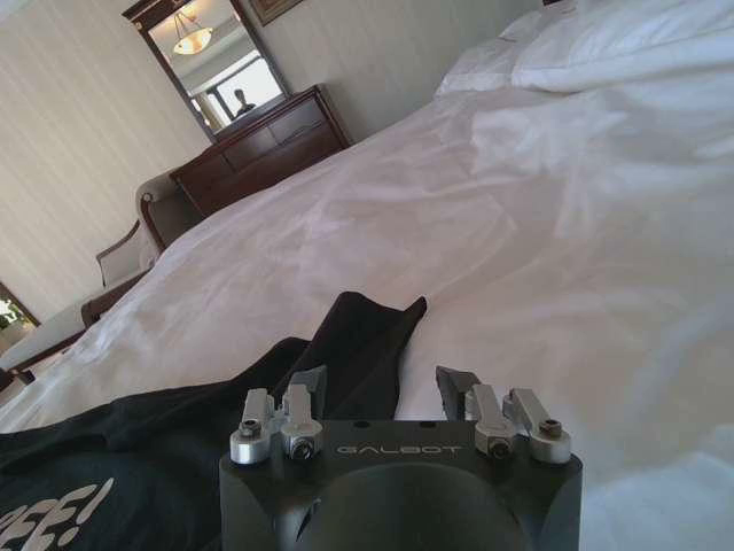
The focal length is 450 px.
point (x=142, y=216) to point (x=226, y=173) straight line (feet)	2.0
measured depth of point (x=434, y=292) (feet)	1.2
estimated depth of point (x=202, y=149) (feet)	11.2
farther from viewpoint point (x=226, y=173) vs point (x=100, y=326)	point (x=226, y=173)
